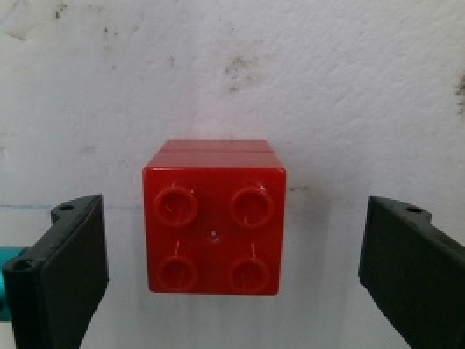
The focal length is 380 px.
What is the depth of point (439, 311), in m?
0.074
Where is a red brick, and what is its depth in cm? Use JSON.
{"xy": [214, 218], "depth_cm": 8.5}
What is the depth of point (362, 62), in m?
0.110
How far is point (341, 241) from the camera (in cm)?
12.7
